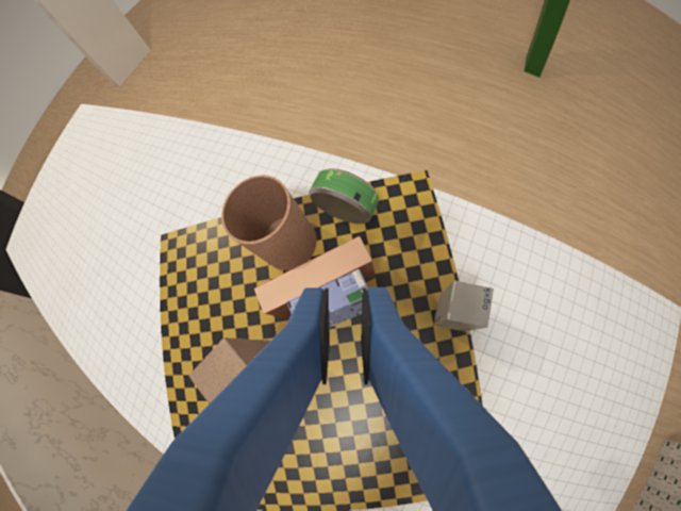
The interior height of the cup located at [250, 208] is 4 inches.
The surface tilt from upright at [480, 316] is 90 degrees.
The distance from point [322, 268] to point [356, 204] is 3 inches.
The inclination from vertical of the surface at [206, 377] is 90 degrees.
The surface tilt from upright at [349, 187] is 69 degrees.
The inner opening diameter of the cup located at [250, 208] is 3 inches.
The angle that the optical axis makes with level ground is 72 degrees.
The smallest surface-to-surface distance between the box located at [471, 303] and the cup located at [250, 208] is 7 inches.
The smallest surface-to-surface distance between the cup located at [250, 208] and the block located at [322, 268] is 1 inch.
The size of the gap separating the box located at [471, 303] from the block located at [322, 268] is 3 inches.
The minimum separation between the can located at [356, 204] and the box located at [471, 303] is 5 inches.
